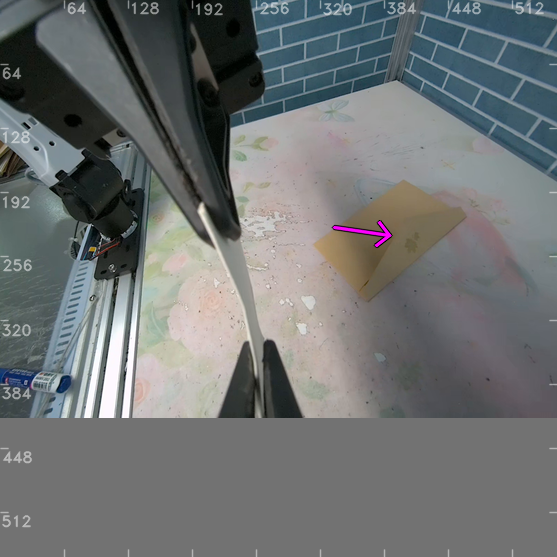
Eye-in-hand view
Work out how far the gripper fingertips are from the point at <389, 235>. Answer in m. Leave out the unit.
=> 0.358
